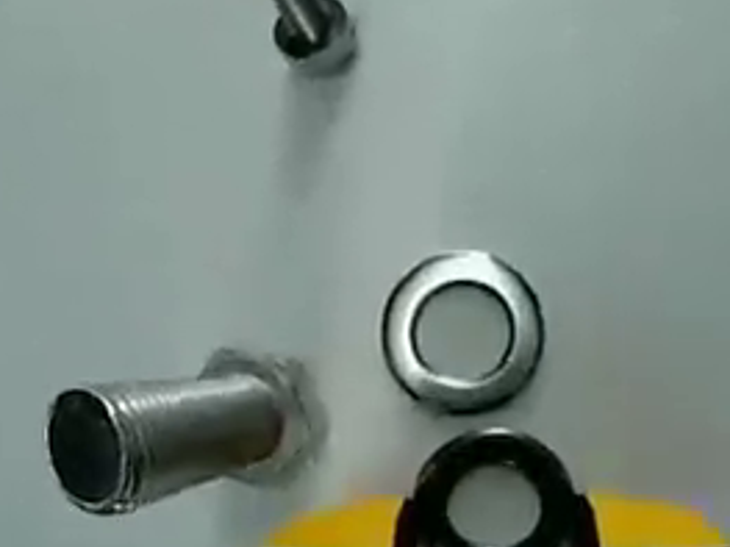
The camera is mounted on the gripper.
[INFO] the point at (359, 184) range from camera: 14.3 centimetres
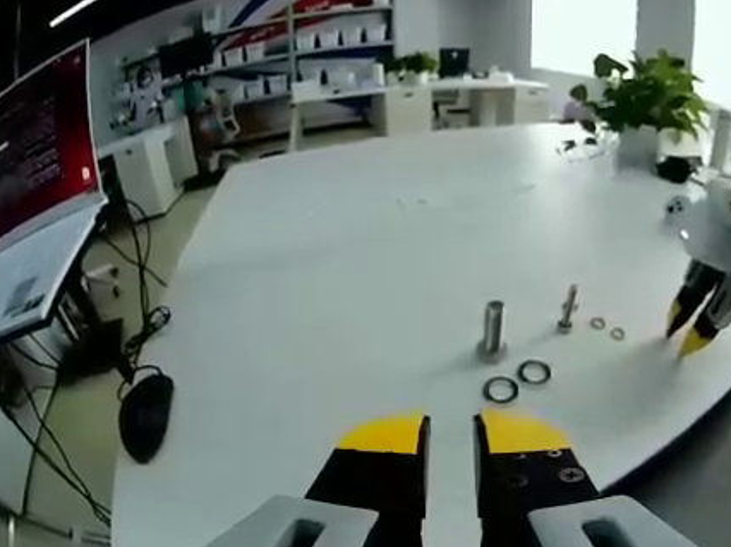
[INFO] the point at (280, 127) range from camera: 516.6 centimetres
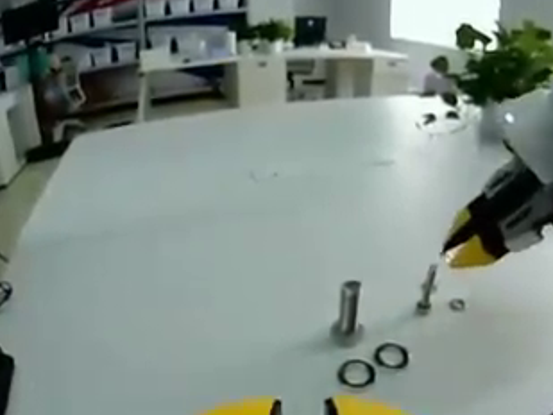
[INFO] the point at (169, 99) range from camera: 520.2 centimetres
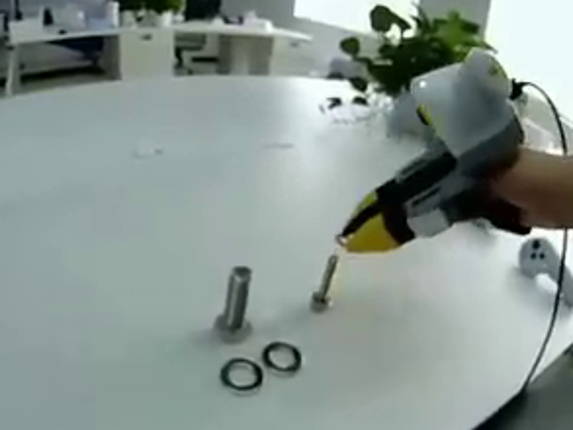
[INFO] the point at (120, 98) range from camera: 93.8 centimetres
